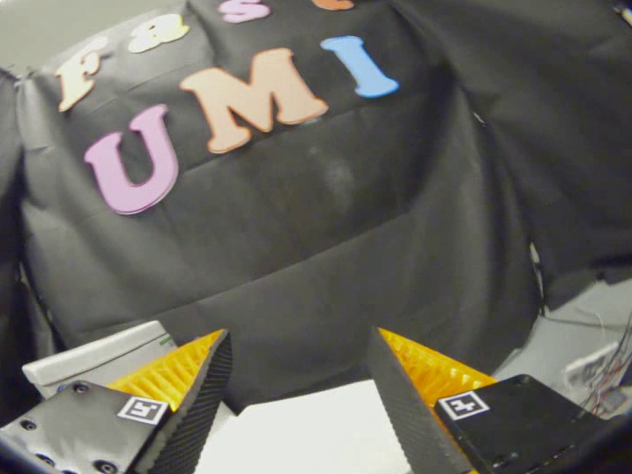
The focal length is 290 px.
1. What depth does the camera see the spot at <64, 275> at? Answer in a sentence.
By my estimate, the spot at <64, 275> is 24.2 inches from the camera.
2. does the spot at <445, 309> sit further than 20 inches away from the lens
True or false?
true
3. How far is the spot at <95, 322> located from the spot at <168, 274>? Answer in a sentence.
From the spot at <95, 322> to the spot at <168, 274> it is 12.1 inches.
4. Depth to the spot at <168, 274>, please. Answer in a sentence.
The spot at <168, 274> lies at roughly 27.3 inches from the camera.
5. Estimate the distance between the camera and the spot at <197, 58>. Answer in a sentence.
The spot at <197, 58> is at a depth of 26.4 inches.
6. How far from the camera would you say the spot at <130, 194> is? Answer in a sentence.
Looking through the camera, the spot at <130, 194> is about 26.9 inches away.
